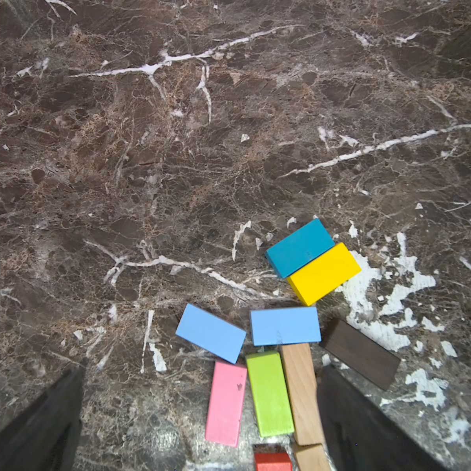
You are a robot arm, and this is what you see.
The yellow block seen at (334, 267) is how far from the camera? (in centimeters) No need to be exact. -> I'd estimate 25 cm.
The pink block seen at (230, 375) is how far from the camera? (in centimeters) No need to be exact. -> I'd estimate 24 cm.
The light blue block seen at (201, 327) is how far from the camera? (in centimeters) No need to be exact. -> I'd estimate 24 cm.
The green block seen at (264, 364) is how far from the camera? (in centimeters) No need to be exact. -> I'd estimate 24 cm.
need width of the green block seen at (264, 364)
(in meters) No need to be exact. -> 0.03 m
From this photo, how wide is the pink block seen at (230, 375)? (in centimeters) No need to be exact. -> About 3 cm across.
